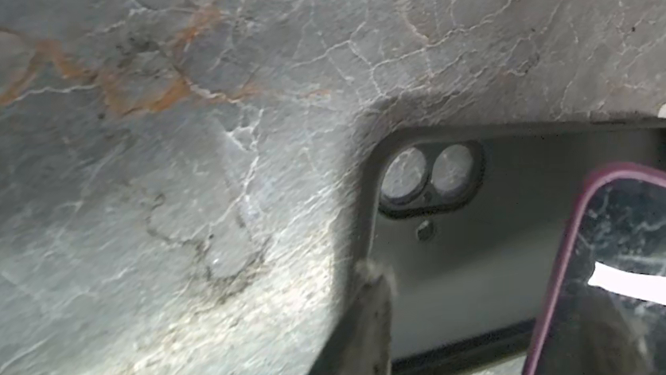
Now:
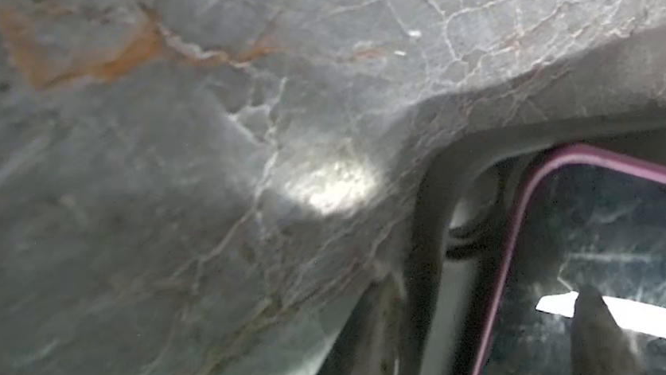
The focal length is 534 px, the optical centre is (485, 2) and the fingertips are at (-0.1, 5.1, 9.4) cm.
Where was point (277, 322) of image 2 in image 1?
[261, 272]
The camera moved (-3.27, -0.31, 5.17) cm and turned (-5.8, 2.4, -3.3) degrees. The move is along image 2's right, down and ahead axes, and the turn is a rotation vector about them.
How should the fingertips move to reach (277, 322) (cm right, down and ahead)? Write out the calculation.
Match in image 1: (261, 272)
Lens distortion: small
Corrected for the turn = (261, 272) rotated by (5.8, -2.4, 3.3) degrees = (231, 198)
Disparity in y = 198 − 322 = -124 px
Pixels from centre = 198 − 2 = 196 px
Depth = (focal length × move down − pixels from centre × move ahead) ÷ disparity = (534 × (-0.31) − 196 × 5.17) ÷ (-124) = (-165.54 − 1013.32) ÷ (-124) = -1178.86 ÷ (-124) = 9.5 cm
Right of the camera ≈ -3.7 cm
Down from the camera ≈ 5.3 cm
Offset = (right, down, depth) − fingertips = (-3.7, 5.3, 9.5) − (-0.1, 5.1, 9.4) = (-3.6, 0.2, 0.1) cm
Would the fingertips close on that exact spot? maybe
